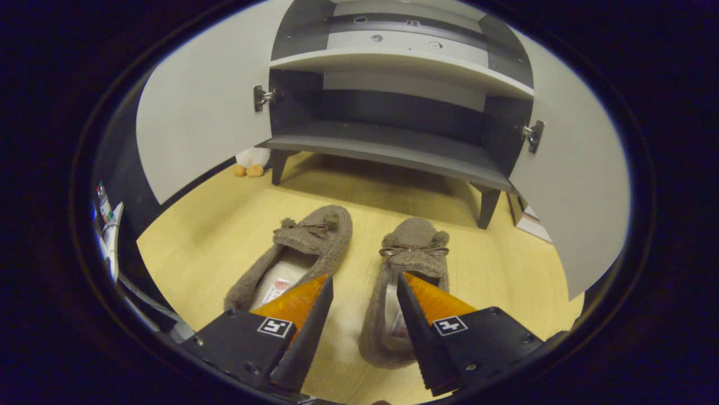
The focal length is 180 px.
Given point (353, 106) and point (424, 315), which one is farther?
point (353, 106)

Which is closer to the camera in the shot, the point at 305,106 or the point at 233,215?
the point at 233,215

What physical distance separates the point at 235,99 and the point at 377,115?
0.375 m

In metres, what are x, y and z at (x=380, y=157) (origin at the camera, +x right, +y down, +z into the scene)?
(0.030, -0.084, 0.256)

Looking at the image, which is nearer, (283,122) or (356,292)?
(356,292)

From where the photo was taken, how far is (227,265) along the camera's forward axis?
0.204m

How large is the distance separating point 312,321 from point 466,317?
8.5cm

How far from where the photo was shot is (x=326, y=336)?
14.5cm

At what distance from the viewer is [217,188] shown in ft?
1.204

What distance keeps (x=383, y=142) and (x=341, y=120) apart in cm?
23.0

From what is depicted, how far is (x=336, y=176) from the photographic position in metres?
0.426

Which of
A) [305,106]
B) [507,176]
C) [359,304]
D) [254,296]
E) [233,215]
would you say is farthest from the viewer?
[305,106]

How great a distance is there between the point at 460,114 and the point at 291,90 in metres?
0.432

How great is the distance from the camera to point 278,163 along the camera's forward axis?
354 mm

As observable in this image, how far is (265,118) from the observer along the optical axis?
27.0cm

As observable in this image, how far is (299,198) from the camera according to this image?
35.1 cm

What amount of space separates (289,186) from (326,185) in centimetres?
8.6

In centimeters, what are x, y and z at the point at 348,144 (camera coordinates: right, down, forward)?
(-1.8, -11.6, 27.9)

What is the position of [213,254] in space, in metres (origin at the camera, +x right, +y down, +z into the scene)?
(-0.243, 0.089, 0.213)

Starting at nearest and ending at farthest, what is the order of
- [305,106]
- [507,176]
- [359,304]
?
1. [359,304]
2. [507,176]
3. [305,106]

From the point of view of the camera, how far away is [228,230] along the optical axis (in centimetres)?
26.0

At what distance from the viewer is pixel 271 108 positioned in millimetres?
272

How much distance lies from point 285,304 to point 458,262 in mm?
248
